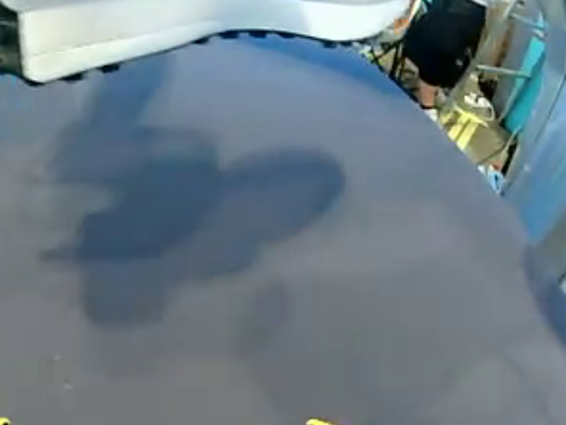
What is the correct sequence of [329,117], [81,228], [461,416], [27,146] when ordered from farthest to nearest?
1. [329,117]
2. [27,146]
3. [81,228]
4. [461,416]

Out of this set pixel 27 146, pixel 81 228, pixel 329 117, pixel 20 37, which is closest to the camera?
pixel 20 37

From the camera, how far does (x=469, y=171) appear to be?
51.5cm

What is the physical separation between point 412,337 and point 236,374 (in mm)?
158

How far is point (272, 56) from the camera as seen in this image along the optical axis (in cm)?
64.1

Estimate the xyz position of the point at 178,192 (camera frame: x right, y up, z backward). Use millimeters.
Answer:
(-104, 21, -398)

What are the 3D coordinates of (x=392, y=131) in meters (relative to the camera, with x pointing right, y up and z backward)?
(0.155, 0.112, -0.539)

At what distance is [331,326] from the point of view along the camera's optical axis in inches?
12.82

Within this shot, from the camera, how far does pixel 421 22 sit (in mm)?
1903

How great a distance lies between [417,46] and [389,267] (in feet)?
6.622

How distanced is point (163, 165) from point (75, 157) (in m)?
0.104

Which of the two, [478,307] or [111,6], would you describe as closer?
[111,6]

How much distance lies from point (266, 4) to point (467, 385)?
325mm

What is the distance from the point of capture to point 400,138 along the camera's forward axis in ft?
1.738

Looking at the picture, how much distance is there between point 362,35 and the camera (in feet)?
0.730

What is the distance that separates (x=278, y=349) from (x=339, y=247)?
0.397ft

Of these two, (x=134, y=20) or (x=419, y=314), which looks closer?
(x=134, y=20)

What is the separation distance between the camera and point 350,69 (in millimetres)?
649

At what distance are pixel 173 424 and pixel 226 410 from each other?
40 mm

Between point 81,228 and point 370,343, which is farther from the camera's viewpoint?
point 81,228

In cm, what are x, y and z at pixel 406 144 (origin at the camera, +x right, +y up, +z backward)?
(16.9, 9.3, -52.5)

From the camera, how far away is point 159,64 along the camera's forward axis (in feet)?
1.908

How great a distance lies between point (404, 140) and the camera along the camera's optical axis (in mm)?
529
